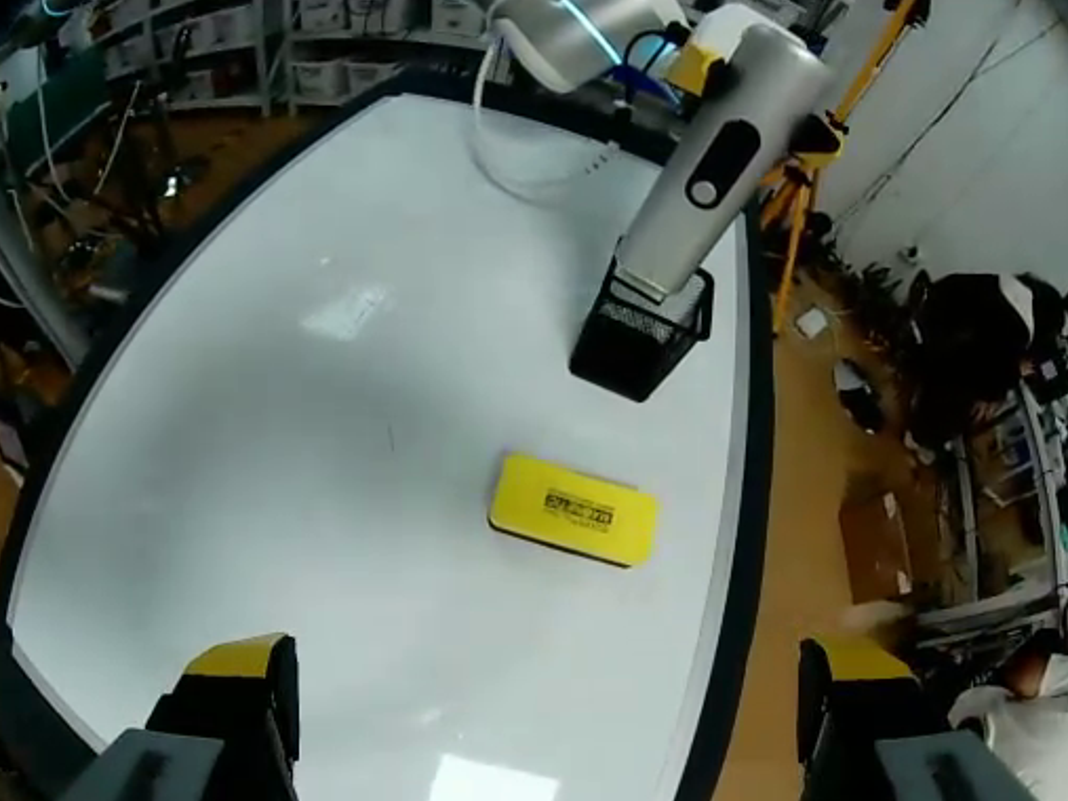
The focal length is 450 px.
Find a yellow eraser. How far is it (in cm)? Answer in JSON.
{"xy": [548, 504], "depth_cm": 28.3}
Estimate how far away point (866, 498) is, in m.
1.442
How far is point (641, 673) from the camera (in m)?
0.276
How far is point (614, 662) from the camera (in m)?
0.276
